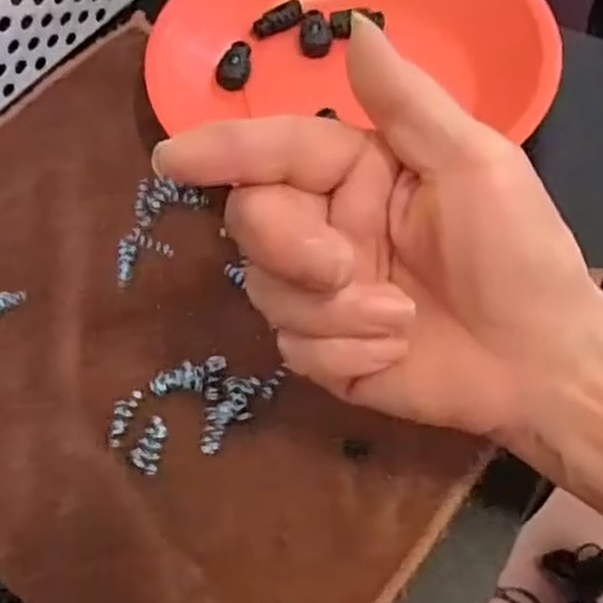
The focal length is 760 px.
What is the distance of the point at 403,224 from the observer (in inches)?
9.14

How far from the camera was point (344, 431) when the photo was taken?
29.8 cm

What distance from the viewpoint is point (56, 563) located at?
265 mm

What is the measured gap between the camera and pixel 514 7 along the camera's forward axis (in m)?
0.378

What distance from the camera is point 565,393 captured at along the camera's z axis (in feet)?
0.742

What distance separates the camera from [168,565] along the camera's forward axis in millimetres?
271

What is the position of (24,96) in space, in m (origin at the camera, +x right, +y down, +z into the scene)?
(-0.144, -0.107, 0.397)

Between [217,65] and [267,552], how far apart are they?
240 mm

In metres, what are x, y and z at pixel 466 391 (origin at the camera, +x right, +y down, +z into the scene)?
(0.049, 0.027, 0.228)

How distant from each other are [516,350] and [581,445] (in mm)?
41

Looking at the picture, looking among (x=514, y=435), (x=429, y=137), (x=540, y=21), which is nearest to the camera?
(x=429, y=137)

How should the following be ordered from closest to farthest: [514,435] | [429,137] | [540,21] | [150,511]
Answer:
1. [429,137]
2. [514,435]
3. [150,511]
4. [540,21]

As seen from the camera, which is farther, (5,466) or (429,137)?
(5,466)

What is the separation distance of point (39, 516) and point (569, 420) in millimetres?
184

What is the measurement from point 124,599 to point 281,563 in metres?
0.056

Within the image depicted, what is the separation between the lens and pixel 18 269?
0.342 metres

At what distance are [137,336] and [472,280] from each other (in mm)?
160

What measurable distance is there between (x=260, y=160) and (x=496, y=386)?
0.096m

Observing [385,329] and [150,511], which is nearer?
[385,329]

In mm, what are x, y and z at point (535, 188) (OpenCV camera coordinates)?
(67, -33, 221)

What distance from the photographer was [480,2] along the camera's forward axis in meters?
0.387

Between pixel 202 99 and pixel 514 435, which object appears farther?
pixel 202 99

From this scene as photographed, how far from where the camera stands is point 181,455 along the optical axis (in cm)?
29.6
